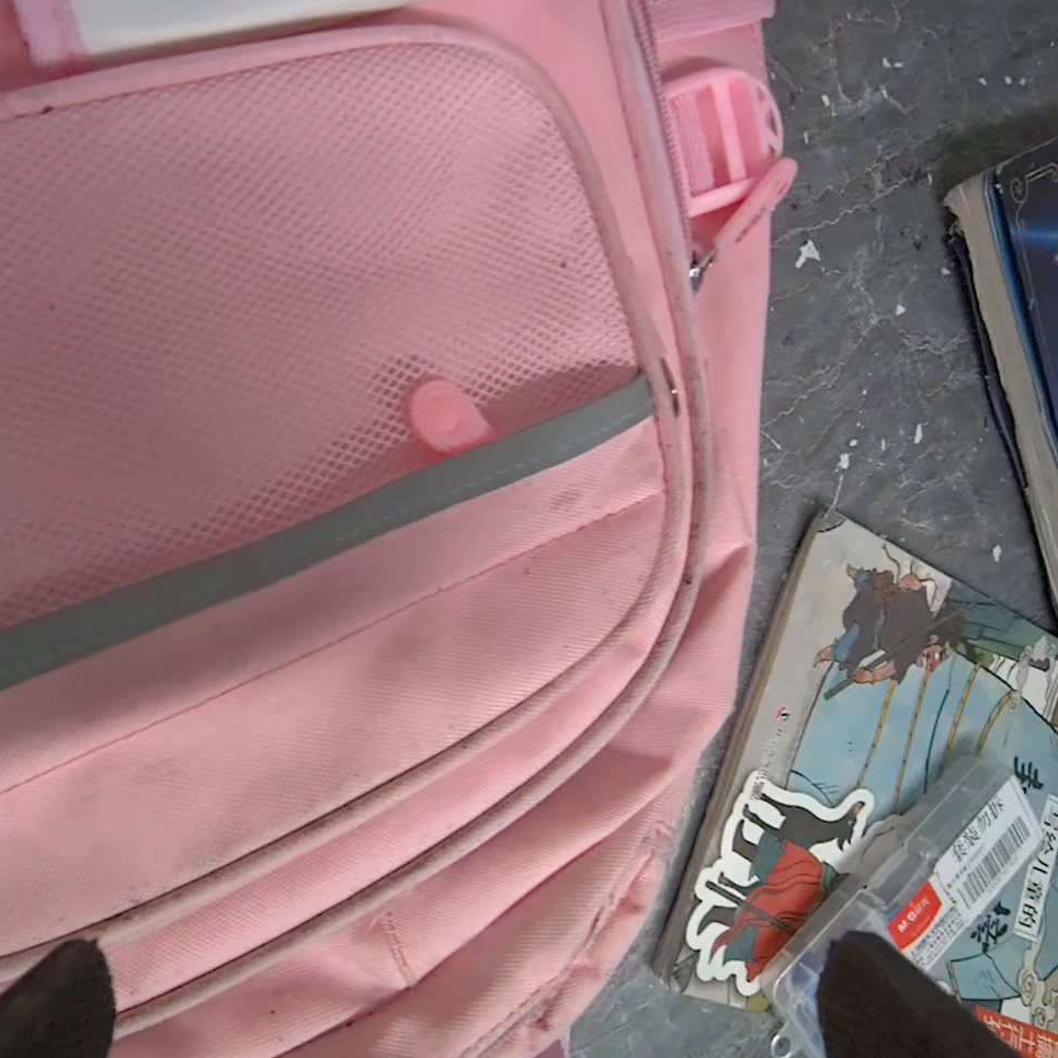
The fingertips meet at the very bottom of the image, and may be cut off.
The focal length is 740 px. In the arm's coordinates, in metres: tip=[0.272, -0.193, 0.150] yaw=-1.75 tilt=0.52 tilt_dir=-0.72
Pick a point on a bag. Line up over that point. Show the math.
Bag: at (45, 456)
Spot straight below the gripper: (375, 822)
Error right in the picture ≈ -0.061 m
Error up in the picture ≈ 0.069 m
Picture right, in the arm's axes = (cos(yaw), sin(yaw)) = (cos(-1.75), sin(-1.75)) = (-0.178, -0.984)
Picture up, in the arm's axes = (-sin(yaw), cos(yaw)) = (0.984, -0.178)
Move = error right * picture right + error up * picture up = -0.061 * (-0.178, -0.984) + 0.069 * (0.984, -0.178) = (0.079, 0.048) m
Goal = tip + move = (0.272, -0.193) + (0.079, 0.048) = (0.351, -0.145) m
Length of the move = sqrt(0.079^2 + 0.048^2) = 0.092 m
Lined up before the move (within 0.02 m)? 0.092 >= 0.02, so no
